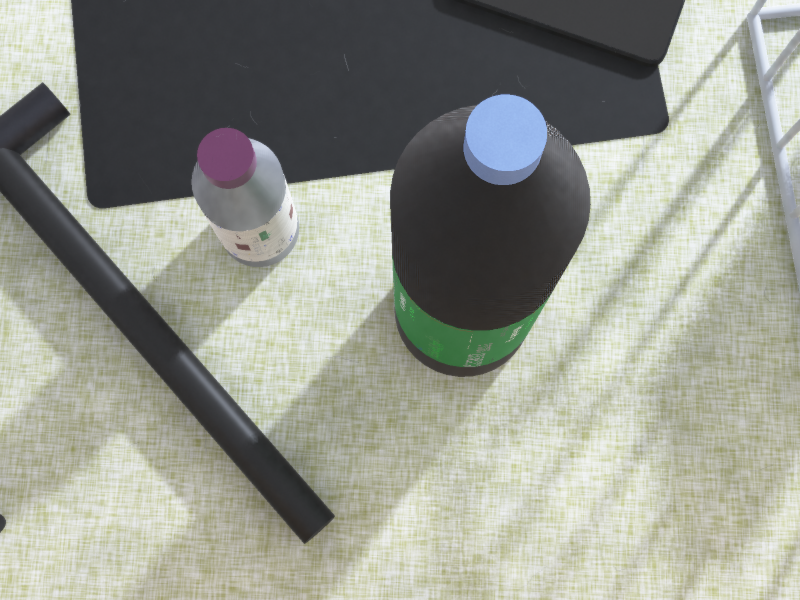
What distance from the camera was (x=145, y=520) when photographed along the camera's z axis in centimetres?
67.8

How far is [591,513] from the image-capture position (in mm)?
677

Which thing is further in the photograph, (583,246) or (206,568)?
(583,246)

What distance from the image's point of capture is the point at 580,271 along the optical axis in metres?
0.711

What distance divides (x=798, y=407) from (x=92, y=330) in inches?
17.81

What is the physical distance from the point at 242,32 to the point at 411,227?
13.38 inches

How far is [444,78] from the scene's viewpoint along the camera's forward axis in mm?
739

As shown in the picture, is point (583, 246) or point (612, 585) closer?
point (612, 585)

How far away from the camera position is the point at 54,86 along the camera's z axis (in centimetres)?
74.1

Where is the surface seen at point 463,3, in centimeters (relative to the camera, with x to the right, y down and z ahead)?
(4.3, -20.3, 74.9)

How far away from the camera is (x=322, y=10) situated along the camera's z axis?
75.1 cm

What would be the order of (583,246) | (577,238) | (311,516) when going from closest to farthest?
(577,238), (311,516), (583,246)

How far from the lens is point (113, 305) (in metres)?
0.682

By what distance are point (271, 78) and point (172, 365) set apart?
0.208m

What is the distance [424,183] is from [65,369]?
346 mm

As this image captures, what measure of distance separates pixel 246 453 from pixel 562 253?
27.7 cm

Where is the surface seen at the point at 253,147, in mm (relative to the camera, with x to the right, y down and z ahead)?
(-81, -85, 607)

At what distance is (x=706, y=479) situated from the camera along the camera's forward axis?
68.2 cm

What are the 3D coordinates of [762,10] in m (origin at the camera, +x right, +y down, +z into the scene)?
(0.245, -0.196, 0.740)

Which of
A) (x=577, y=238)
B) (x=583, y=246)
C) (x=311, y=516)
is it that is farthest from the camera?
(x=583, y=246)

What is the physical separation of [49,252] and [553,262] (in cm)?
38.7

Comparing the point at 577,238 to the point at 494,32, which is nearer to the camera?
the point at 577,238

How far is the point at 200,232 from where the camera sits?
718mm
